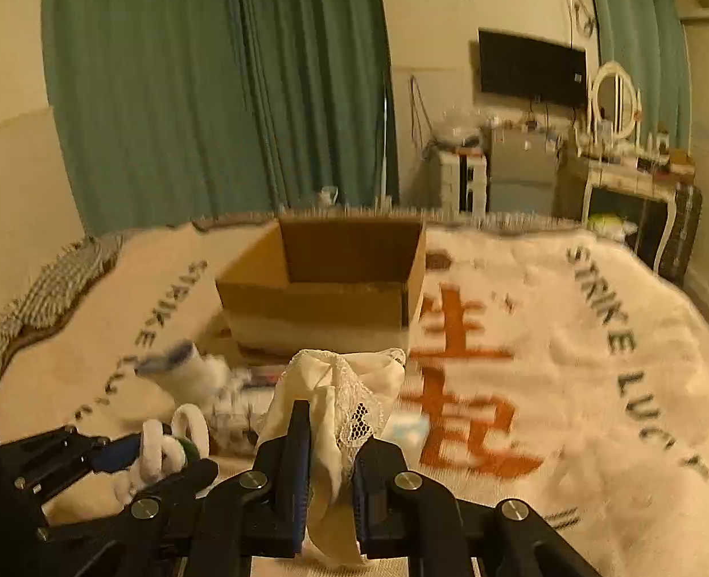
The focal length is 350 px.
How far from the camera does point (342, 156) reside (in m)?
2.243

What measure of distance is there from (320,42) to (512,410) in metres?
2.340

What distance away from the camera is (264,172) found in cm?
231.7

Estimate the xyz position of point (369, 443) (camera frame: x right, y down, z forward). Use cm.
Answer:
(0.5, 4.5, 9.6)

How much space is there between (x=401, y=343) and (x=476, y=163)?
5.367ft

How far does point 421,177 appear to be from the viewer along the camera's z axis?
2189 mm

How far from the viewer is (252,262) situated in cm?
45.3

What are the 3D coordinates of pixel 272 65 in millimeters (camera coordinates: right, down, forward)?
(-508, -1495, 1952)

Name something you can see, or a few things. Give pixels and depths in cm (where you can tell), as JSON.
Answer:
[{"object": "cream lace cloth", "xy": [335, 395]}, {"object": "blue cuff", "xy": [187, 372], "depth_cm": 27.1}, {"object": "cream blanket", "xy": [585, 372], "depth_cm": 34.9}]

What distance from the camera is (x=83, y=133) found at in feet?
2.774

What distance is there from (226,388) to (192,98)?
5.556ft

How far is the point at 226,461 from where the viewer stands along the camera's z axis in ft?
0.912

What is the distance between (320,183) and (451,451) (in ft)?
7.525

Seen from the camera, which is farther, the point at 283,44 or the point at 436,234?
the point at 283,44

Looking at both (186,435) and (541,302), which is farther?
(541,302)

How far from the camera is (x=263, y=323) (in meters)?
0.381

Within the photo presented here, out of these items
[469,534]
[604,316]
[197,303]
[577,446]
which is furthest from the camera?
[197,303]

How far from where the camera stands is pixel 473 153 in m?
1.699
